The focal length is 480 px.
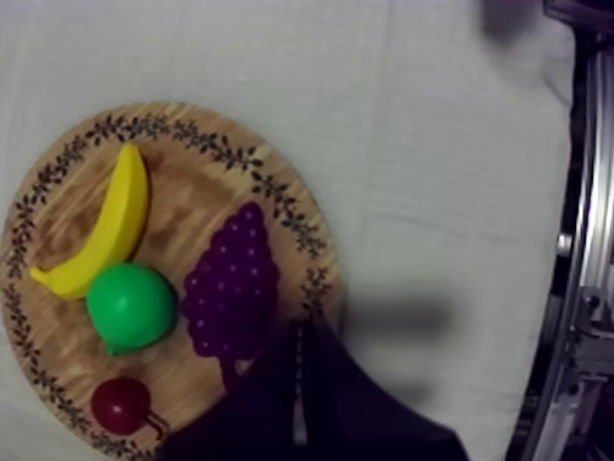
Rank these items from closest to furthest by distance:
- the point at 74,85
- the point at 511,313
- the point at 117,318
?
the point at 117,318
the point at 511,313
the point at 74,85

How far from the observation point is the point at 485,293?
36.2 centimetres

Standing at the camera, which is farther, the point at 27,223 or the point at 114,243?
the point at 27,223

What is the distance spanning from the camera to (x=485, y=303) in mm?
362

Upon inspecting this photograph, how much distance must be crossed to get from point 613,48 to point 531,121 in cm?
12.5

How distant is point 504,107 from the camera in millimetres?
360

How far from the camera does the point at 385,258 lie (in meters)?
0.37

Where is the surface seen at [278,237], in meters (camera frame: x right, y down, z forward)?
(-0.022, 0.005, 0.368)

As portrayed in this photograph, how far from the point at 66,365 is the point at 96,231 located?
0.14 metres

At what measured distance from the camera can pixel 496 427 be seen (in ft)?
1.18

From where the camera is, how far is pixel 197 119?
37.2cm

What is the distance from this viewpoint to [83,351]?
392mm

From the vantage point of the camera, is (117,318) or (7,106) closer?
(117,318)

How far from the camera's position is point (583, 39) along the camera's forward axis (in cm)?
35.6

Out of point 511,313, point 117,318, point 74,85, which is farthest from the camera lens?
point 74,85

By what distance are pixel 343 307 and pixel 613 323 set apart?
0.23 metres

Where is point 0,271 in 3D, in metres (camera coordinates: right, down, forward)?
(-0.298, 0.040, 0.391)

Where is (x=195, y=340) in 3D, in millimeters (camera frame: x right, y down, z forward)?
(-82, 81, 337)

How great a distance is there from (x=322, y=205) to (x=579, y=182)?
0.725 feet

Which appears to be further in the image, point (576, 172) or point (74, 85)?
point (74, 85)

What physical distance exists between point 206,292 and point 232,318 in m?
0.03

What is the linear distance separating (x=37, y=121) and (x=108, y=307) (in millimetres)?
211

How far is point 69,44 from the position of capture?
39.4 cm
